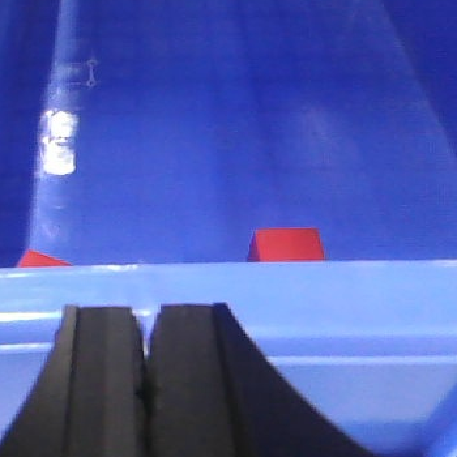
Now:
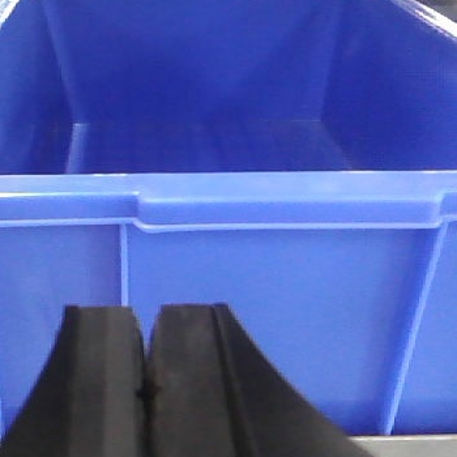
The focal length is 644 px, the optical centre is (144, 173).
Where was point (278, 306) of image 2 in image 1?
[327, 388]
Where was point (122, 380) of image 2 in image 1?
on the gripper
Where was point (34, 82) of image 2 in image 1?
out of view
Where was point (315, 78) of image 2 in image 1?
out of view
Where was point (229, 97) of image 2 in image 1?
out of view
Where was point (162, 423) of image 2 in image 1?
on the gripper
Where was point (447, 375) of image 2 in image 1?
out of view
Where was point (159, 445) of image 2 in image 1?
on the gripper
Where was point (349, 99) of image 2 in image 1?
out of view
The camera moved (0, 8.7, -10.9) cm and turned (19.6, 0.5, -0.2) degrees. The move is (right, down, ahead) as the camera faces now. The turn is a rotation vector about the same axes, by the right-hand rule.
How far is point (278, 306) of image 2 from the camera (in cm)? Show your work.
Same point in image 1: (327, 388)
Lens distortion: small
Without the rotation = (327, 388) rotated by (-19.6, -0.5, 0.2) degrees = (356, 677)
Parallax in y = 677 - 306 = 371 px
Pixels from centre = 677 - 173 = 504 px
Depth = (focal length * move down - pixels from centre * move ahead) / parallax = (644 * 8.7 - 504 * (-10.9)) / 371 = (5602.8 - (-5493.6)) / 371 = 11096.4 / 371 = 29.9 cm
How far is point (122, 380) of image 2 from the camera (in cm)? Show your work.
Same point in image 1: it moves with the camera, so can't triangulate
Depth: about 9.0 cm
